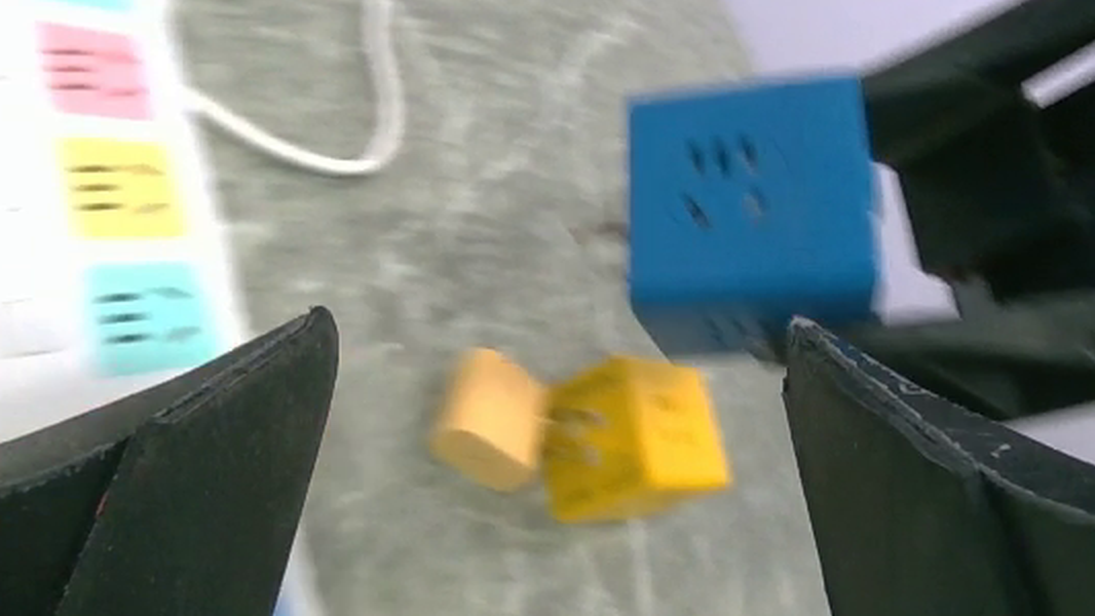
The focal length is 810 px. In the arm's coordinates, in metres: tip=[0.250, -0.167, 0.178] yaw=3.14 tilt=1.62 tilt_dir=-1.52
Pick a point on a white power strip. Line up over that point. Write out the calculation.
White power strip: pixel (85, 267)
Where the gripper would land: (172, 572)
Gap right in the image ≈ -0.063 m
Gap up in the image ≈ 0.058 m
Image right, in the arm's axes = (cos(yaw), sin(yaw)) = (cos(3.14), sin(3.14)) = (-1.000, 0.002)
Image up, in the arm's axes = (-sin(yaw), cos(yaw)) = (-0.002, -1.000)
Move = gap right × image right + gap up × image up = -0.063 × (-1.000, 0.002) + 0.058 × (-0.002, -1.000) = (0.063, -0.058) m
New position = tip + move = (0.250, -0.167) + (0.063, -0.058) = (0.313, -0.225) m
Distance to move = √(0.063² + (-0.058)²) = 0.086 m
Lined up to begin with (within 0.02 m)? 0.086 ≥ 0.02, so no
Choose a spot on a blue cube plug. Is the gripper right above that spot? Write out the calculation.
Blue cube plug: pixel (750, 175)
Where the gripper would land: (172, 572)
Gap right in the image ≈ 0.037 m
Gap up in the image ≈ 0.055 m
Image right, in the arm's axes = (cos(yaw), sin(yaw)) = (cos(3.14), sin(3.14)) = (-1.000, 0.002)
Image up, in the arm's axes = (-sin(yaw), cos(yaw)) = (-0.002, -1.000)
Move = gap right × image right + gap up × image up = 0.037 × (-1.000, 0.002) + 0.055 × (-0.002, -1.000) = (-0.037, -0.055) m
New position = tip + move = (0.250, -0.167) + (-0.037, -0.055) = (0.213, -0.222) m
Distance to move = √((-0.037)² + (-0.055)²) = 0.066 m
Lined up (within 0.02 m)? 0.066 ≥ 0.02, so no
